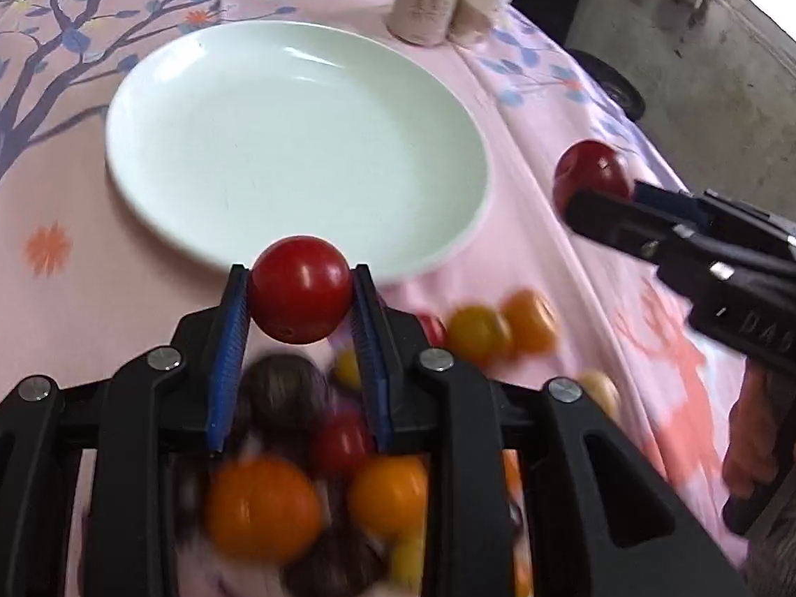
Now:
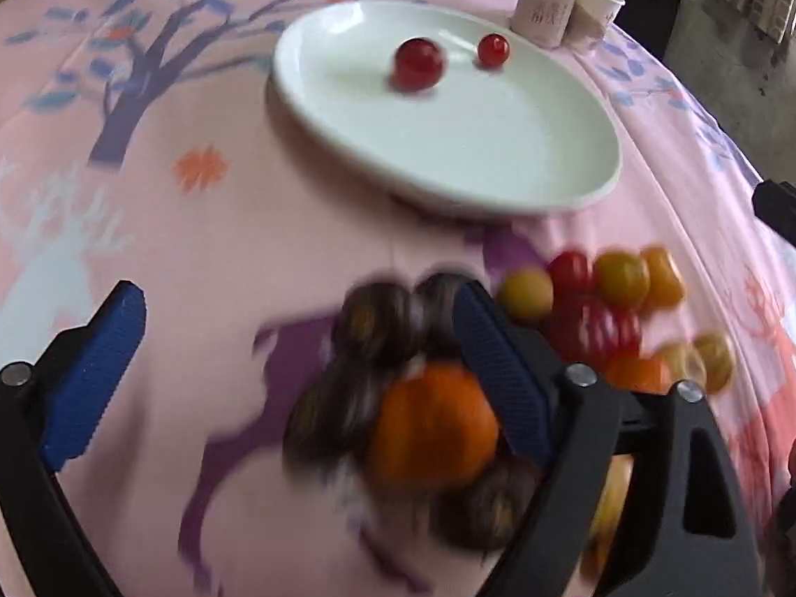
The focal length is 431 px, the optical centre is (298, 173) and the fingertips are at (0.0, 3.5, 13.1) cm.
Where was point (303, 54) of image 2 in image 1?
[134, 114]
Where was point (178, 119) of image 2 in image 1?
[27, 192]
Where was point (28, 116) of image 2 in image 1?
out of view
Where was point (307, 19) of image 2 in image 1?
[149, 61]
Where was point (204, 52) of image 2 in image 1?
[56, 104]
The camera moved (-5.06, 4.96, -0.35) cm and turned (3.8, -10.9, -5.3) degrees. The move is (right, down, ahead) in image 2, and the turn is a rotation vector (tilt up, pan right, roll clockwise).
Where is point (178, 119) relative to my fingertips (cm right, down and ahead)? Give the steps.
In image 1: (27, 192)
Lens distortion: noticeable, but triangulation still works here
Without the rotation = (27, 192) rotated by (-3.8, 10.9, 5.3) degrees = (128, 198)
Shift in y = 198 - 119 = 79 px
Pixels from centre = 198 - 173 = 25 px
Depth = (focal length * move down - pixels from centre * move ahead) / shift = (431 * 4.96 - 25 * (-0.35)) / 79 = (2137.76 - (-8.75)) / 79 = 2146.51 / 79 = 27.2 cm
Right of the camera ≈ -7.8 cm
Down from the camera ≈ -3.5 cm
Offset = (right, down, depth) - fingertips = (-7.8, -3.5, 27.2) - (0.0, 3.5, 13.1) = (-7.8, -7.0, 14.1) cm
If I closed now, would that point be between the fingertips? no
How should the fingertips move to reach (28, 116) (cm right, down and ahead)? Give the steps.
In image 1: out of view, so can't triangulate
Depth ≈ 26.2 cm
Right of the camera ≈ -19.2 cm
Down from the camera ≈ -4.0 cm
Offset = (right, down, depth) - fingertips = (-19.2, -4.0, 26.2) - (0.0, 3.5, 13.1) = (-19.2, -7.5, 13.1) cm
If I closed now, would that point be between the fingertips? no
